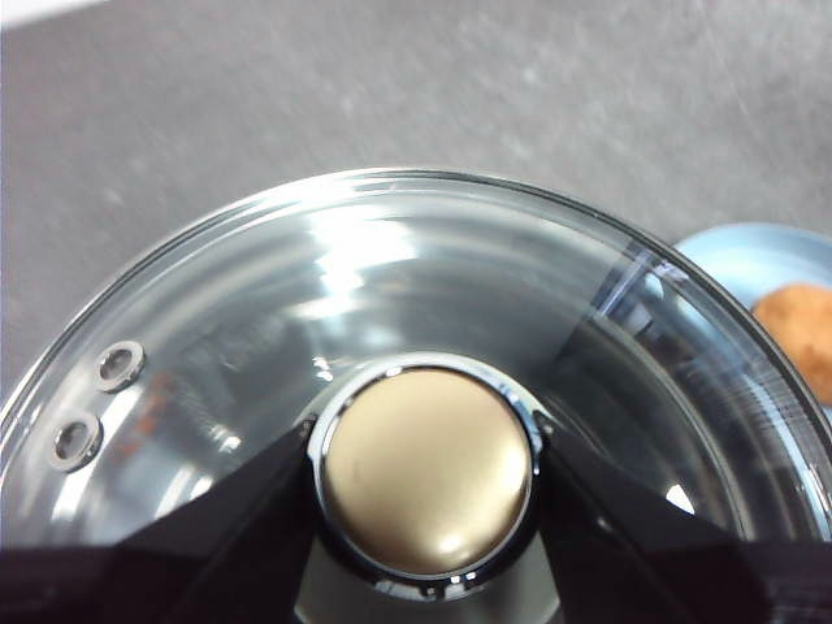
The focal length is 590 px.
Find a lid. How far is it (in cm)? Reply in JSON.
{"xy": [325, 276], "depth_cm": 18.9}
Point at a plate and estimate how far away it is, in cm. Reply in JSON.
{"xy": [752, 259], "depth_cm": 39.3}
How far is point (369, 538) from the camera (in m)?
0.10
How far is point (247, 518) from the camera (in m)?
0.09
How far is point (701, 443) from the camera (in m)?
0.17
